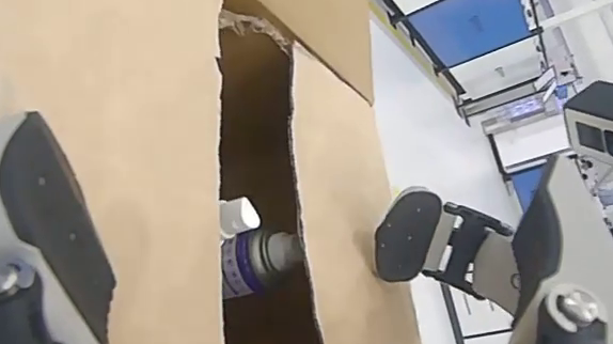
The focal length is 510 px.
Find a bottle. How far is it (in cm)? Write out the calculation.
Location: (261, 255)
Endpoints: (254, 230), (265, 290)
Size in pixels = √((265 - 254)² + (290 - 230)²) = 61 px
Real size ≈ 3.7 cm
Depth = focal length · real size / size in pixels = 510 · 3.7 / 61 = 30.9 cm
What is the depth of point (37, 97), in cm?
14.0
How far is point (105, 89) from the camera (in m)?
0.163
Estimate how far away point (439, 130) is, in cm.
436.3
